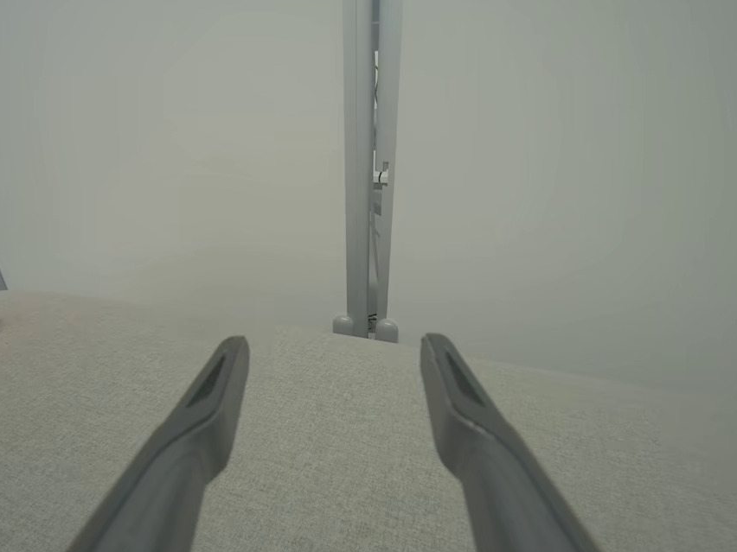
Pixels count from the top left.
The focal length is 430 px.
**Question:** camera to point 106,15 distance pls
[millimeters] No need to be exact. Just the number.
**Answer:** 671

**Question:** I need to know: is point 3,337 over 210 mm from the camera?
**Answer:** Yes.

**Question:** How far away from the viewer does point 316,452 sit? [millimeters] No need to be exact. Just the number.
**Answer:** 275

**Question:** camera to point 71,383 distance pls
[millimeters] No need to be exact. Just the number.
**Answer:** 333

